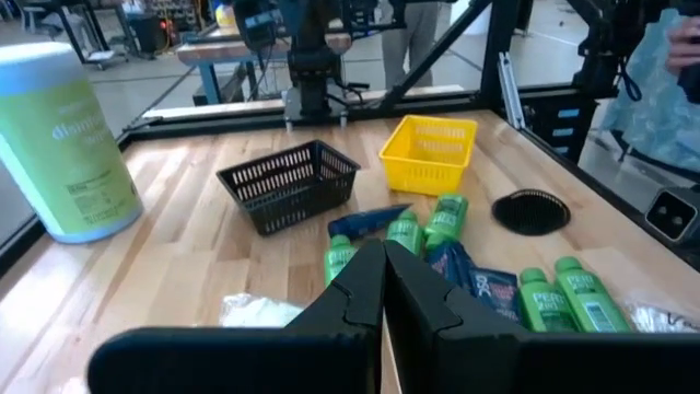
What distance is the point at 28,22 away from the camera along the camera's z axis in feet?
15.137

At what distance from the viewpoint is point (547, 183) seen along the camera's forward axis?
1.607ft

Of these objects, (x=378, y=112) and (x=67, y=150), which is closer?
(x=67, y=150)

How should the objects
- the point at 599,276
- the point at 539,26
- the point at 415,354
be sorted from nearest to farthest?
the point at 415,354, the point at 599,276, the point at 539,26

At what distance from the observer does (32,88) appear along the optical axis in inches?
13.37

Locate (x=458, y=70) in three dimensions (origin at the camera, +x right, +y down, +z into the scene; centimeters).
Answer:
(100.2, -121.7, 331.8)

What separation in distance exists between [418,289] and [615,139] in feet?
9.074

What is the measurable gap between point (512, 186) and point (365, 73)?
3.199 m

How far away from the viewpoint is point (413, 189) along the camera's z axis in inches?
18.99

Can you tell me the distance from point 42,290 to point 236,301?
23.4cm

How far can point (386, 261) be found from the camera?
0.089 m

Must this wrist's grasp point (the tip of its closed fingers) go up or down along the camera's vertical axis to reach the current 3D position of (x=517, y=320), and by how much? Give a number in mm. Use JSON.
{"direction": "down", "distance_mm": 77}

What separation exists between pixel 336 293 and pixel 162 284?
363mm

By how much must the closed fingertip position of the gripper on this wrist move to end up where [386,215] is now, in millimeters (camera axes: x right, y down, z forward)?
(30, -2, 308)

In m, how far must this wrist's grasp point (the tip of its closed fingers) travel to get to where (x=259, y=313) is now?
0.220

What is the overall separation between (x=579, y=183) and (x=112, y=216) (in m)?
0.613

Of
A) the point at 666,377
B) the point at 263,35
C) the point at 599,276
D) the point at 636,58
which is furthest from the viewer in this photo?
the point at 636,58

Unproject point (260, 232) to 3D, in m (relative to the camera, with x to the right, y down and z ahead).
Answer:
(-0.107, 0.038, 0.417)

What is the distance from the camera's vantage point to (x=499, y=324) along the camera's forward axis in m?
0.058

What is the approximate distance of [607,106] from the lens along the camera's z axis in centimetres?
230.8

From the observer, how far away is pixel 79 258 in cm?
41.0

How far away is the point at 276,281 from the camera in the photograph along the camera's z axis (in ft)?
1.191

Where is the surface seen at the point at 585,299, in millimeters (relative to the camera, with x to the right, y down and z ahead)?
(195, 83, 293)

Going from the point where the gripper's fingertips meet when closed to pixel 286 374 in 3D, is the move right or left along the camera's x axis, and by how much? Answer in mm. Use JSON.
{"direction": "left", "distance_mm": 17}

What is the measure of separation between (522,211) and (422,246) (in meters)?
0.147

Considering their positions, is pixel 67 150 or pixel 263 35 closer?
pixel 67 150
